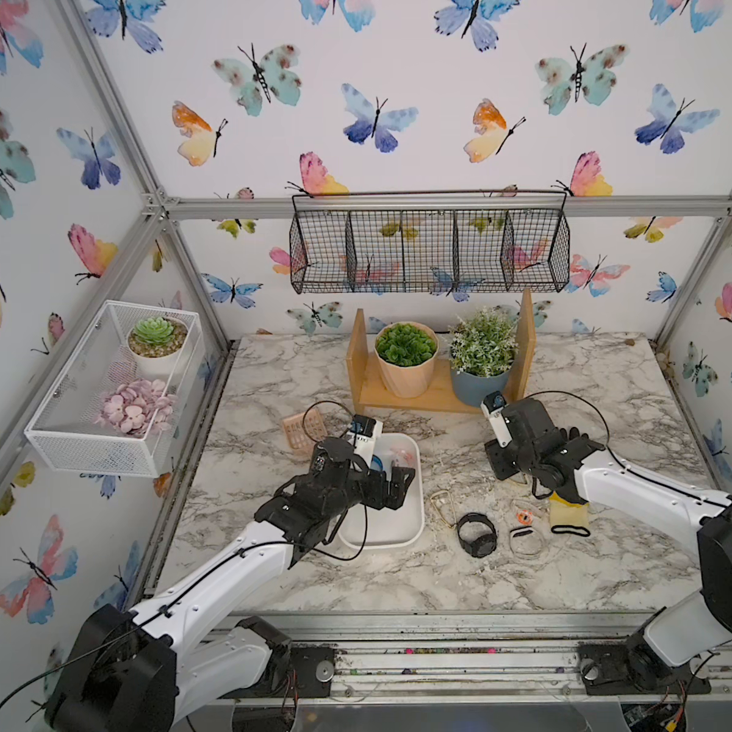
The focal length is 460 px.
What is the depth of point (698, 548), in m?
0.46
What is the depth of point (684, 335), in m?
1.20
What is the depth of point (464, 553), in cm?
87.0
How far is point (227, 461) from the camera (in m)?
1.01
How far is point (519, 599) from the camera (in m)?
0.83
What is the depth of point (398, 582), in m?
0.85
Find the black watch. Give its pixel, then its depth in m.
(476, 532), 0.906 m
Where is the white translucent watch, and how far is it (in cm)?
(525, 541), 89.2 cm
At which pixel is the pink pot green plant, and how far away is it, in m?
(406, 351), 0.946 m
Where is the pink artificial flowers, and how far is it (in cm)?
(133, 406), 63.1 cm
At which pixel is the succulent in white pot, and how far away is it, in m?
(154, 344), 0.726 m
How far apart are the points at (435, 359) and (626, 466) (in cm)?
45.9
